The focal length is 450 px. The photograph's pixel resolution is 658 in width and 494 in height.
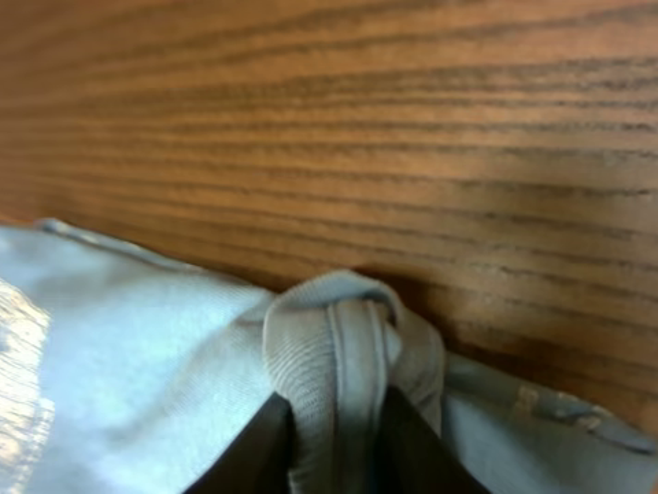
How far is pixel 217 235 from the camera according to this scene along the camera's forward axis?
16.0cm

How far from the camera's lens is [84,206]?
19.2cm

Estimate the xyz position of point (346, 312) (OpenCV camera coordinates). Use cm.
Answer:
(0.4, 1.4, 9.5)

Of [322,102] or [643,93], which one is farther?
[322,102]

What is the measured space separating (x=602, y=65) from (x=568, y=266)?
5.0 cm

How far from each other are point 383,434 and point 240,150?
109 mm

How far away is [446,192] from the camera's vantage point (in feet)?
0.406

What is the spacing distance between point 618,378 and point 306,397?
3.10 inches

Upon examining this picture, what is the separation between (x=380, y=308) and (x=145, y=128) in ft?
0.414

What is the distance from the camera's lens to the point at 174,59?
0.547ft

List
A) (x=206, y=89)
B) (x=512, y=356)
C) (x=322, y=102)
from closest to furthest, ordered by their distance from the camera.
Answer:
(x=512, y=356) < (x=322, y=102) < (x=206, y=89)

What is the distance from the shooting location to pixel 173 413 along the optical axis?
0.134m

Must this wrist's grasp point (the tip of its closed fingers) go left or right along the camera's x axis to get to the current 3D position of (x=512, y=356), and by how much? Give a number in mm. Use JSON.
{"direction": "right", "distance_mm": 47}

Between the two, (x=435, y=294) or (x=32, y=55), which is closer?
(x=435, y=294)

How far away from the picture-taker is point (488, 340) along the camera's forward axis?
120 mm

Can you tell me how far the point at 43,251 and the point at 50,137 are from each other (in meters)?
0.057

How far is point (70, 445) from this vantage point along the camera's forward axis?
15.5 cm

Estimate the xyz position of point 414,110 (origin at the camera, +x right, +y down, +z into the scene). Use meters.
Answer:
(0.025, -0.039, 0.127)

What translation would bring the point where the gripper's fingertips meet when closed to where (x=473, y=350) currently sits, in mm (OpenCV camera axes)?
(38, -6, 27)

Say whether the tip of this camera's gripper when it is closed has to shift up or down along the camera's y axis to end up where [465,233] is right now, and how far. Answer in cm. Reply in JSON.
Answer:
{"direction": "up", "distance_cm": 3.8}

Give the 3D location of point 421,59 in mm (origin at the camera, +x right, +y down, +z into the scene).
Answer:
(26, -53, 126)

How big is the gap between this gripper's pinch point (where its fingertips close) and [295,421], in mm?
16

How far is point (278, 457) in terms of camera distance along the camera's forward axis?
2.85 inches

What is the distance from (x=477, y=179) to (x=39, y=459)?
17.8cm

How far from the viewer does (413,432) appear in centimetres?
6.9

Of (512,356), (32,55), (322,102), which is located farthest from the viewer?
(32,55)

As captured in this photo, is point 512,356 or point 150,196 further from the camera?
point 150,196
